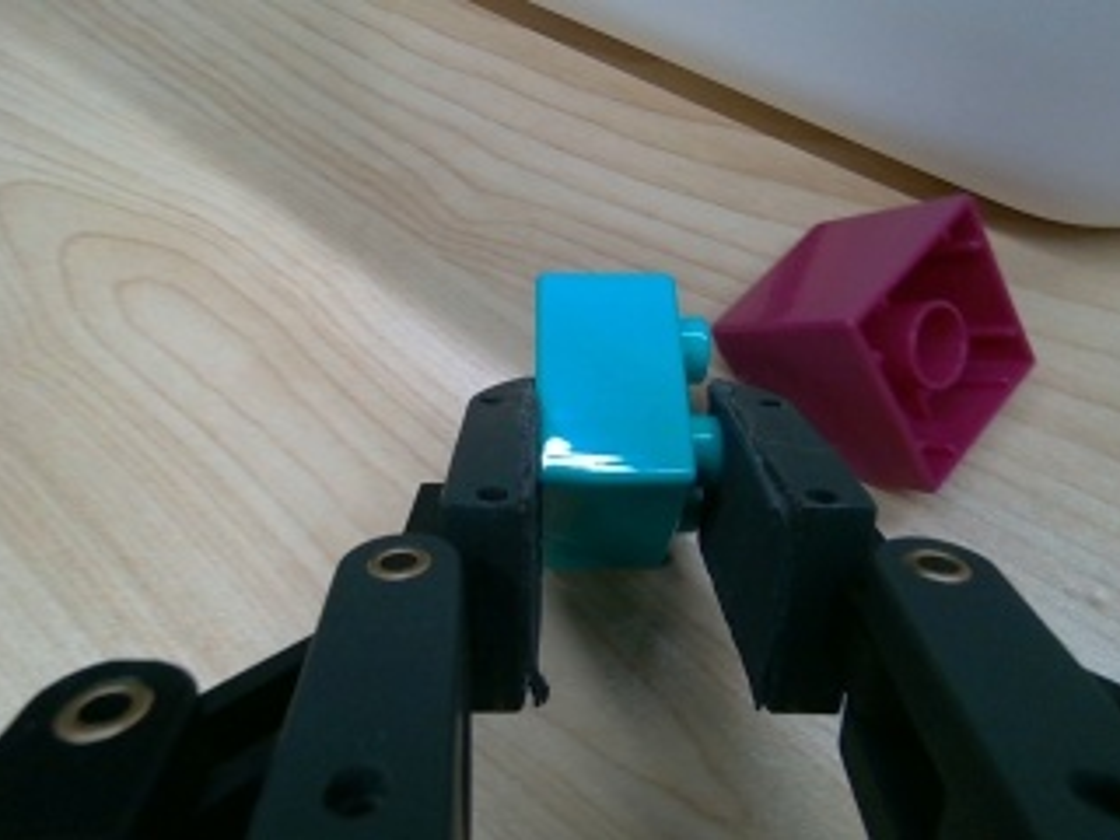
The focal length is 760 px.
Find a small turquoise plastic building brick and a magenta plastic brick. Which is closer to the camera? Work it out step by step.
Small turquoise plastic building brick: pixel (614, 418), depth ≈ 8.9 cm
Magenta plastic brick: pixel (883, 337), depth ≈ 11.0 cm
Comparison: 8.9 < 11.0
Answer: small turquoise plastic building brick
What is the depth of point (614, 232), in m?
0.153
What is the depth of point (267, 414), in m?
0.138
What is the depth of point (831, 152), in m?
0.160
